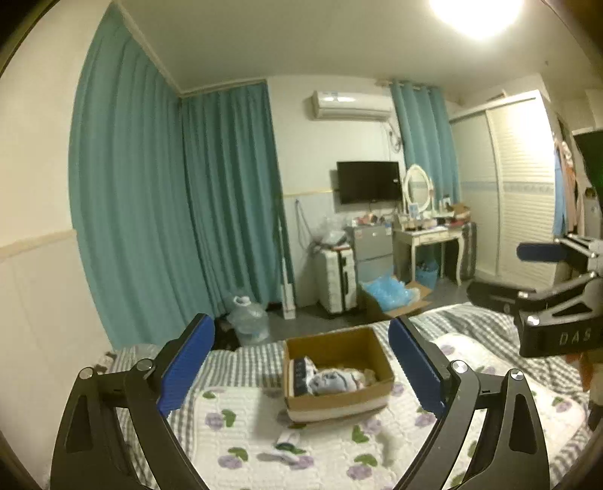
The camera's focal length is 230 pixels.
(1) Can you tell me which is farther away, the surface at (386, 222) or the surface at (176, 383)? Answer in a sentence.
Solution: The farther one is the surface at (386, 222).
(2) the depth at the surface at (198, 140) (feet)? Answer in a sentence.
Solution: It's 6.1 feet away.
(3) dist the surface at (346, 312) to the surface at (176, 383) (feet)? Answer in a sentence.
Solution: It's about 7.1 feet.
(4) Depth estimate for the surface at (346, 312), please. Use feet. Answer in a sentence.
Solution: The camera is 7.0 feet from the surface at (346, 312).
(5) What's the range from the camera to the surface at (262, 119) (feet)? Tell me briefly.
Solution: Roughly 6.5 feet from the viewpoint.
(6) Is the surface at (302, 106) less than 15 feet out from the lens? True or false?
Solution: True
